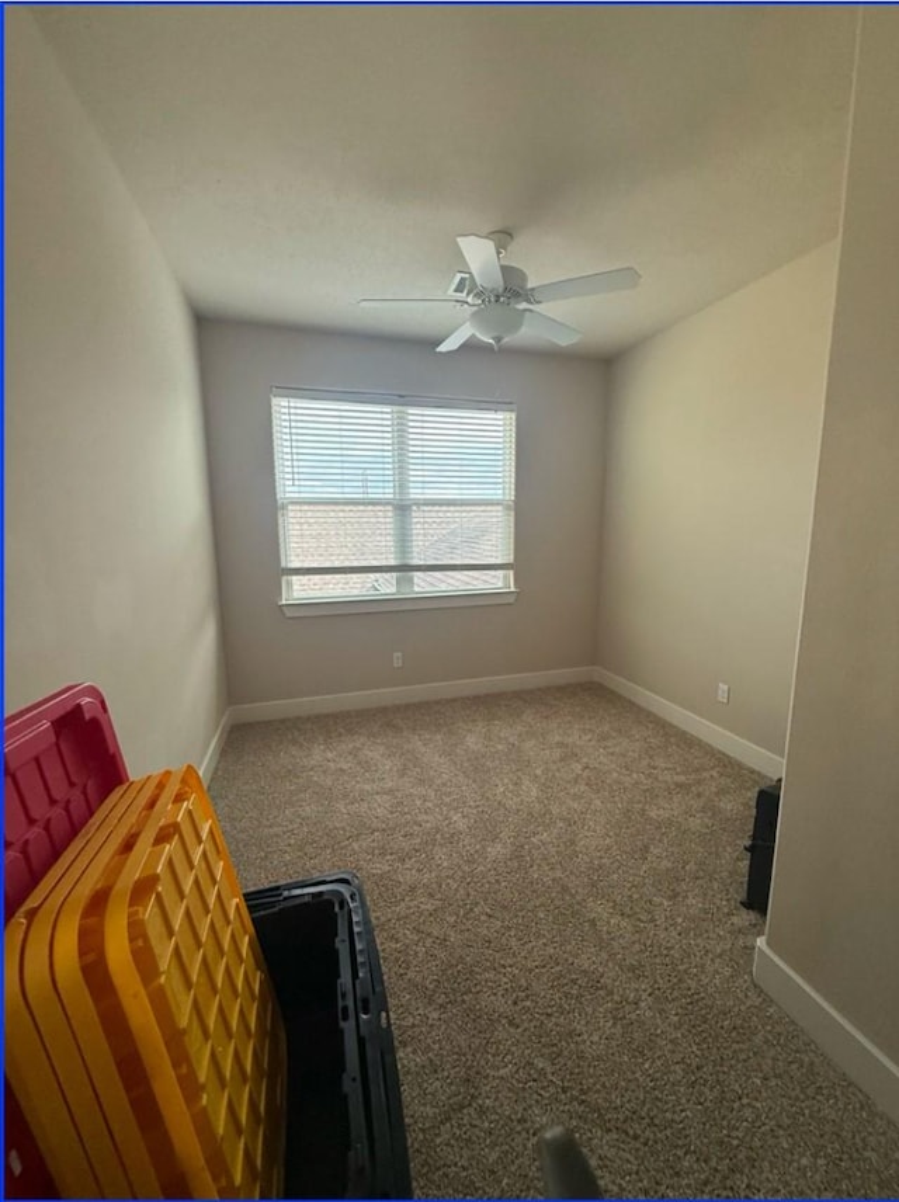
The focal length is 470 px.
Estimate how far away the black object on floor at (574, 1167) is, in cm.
57.4
